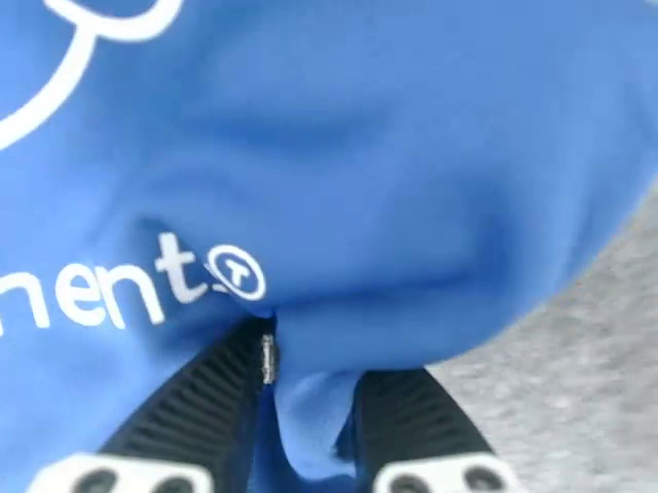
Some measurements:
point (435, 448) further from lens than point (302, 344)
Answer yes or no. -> No
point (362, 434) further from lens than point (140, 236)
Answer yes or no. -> No
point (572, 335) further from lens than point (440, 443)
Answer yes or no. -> Yes
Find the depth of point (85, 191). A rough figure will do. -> Approx. 12 cm
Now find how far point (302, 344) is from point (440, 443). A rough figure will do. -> Approx. 4 cm
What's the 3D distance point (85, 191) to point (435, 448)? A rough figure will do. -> Approx. 10 cm
